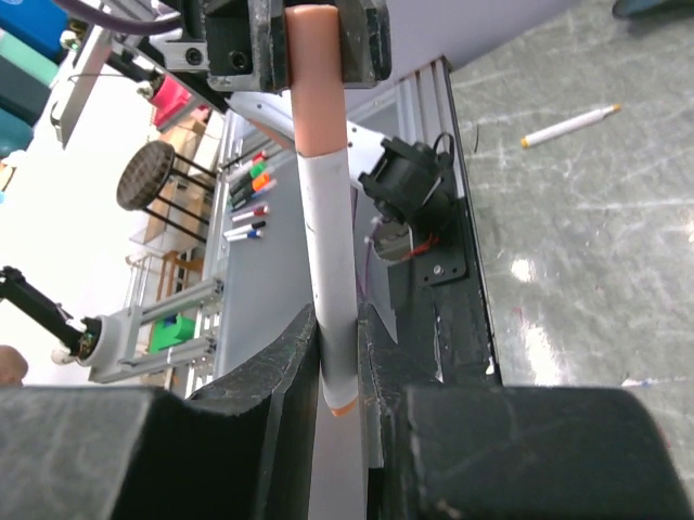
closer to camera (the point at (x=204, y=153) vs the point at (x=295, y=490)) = point at (x=295, y=490)
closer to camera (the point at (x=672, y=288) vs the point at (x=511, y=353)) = point at (x=672, y=288)
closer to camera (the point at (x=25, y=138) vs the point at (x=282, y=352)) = point at (x=282, y=352)
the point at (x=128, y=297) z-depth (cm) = 217.7
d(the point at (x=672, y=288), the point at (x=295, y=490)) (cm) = 44.4
